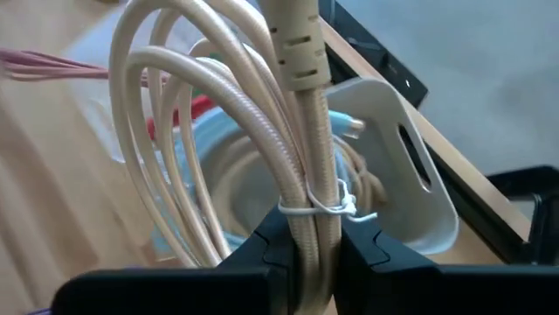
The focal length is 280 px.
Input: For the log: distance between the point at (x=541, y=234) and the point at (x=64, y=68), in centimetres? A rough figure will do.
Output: 43
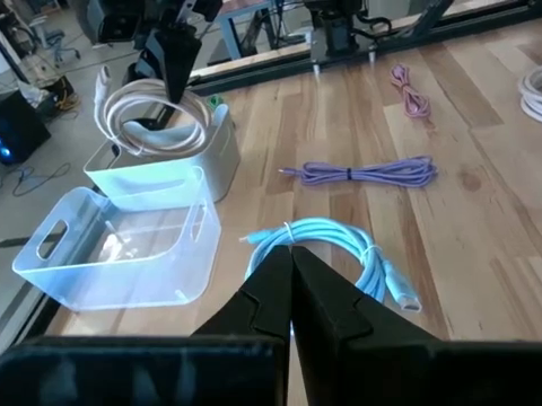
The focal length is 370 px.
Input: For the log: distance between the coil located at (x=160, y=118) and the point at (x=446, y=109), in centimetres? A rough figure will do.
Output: 51
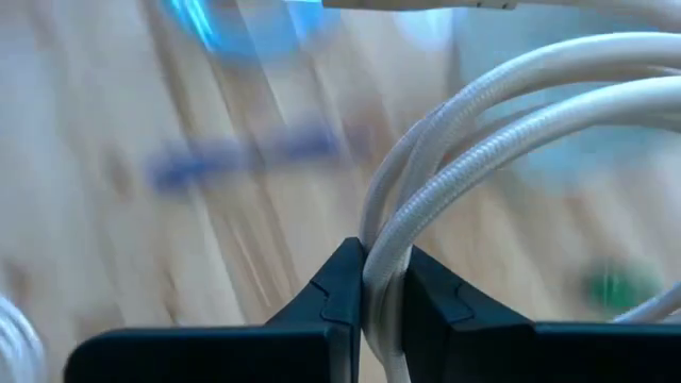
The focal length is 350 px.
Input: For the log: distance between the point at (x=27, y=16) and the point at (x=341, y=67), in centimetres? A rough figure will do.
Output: 35
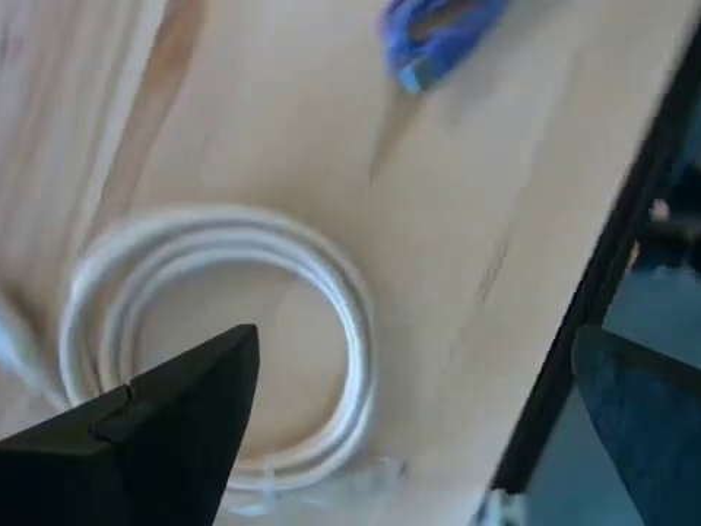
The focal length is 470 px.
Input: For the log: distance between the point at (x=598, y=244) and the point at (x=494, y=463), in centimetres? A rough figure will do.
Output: 13
